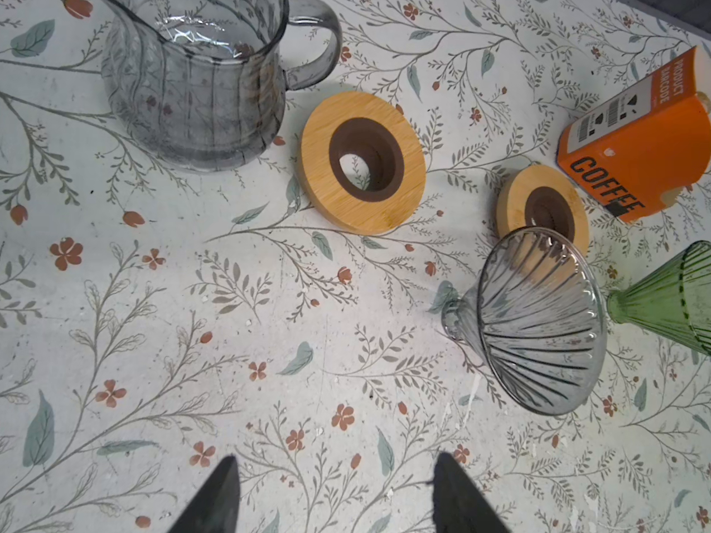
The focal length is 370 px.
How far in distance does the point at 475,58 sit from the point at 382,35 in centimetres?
10.5

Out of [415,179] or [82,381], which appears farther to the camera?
[415,179]

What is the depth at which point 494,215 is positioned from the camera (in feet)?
1.162

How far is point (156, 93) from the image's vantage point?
18.8 cm

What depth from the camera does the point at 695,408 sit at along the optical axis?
1.426 feet

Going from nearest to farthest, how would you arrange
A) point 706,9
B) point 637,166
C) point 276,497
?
1. point 276,497
2. point 637,166
3. point 706,9

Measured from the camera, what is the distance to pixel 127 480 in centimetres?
20.6

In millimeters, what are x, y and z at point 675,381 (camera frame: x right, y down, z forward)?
(343, 116, 427)

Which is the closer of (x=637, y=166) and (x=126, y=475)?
(x=126, y=475)

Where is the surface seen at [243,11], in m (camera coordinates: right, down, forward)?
(-0.071, -0.150, 0.231)

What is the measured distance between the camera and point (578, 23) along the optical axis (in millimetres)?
455

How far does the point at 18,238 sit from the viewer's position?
0.653 feet

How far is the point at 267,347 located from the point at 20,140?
185 mm

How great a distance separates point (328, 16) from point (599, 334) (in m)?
0.259

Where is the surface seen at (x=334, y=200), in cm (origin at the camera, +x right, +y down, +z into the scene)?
(-1.5, -4.2, 25.6)

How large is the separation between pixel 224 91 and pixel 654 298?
383 mm

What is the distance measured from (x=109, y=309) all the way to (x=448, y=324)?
0.240 m

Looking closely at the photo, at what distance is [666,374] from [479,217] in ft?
0.911

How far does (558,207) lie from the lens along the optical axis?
358 millimetres

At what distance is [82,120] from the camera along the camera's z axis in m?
0.221

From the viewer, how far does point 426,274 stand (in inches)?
12.32

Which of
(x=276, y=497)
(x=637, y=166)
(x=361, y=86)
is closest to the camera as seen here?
(x=276, y=497)

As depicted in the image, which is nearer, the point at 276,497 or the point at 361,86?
the point at 276,497
